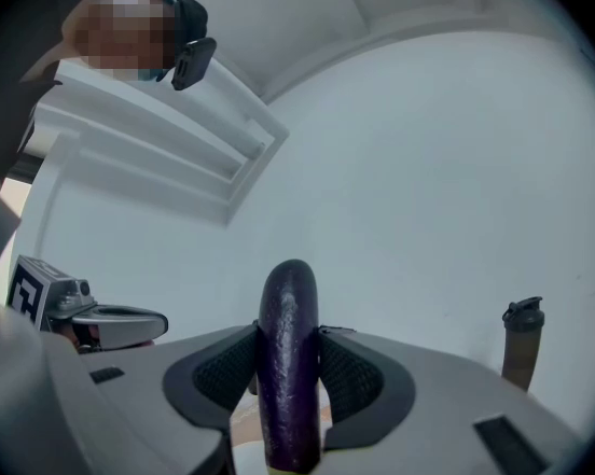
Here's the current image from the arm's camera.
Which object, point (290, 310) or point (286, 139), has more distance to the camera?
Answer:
Point (286, 139), it's more distant.
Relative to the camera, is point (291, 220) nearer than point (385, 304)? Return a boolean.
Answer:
False
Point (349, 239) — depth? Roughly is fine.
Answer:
Approximately 561 mm.
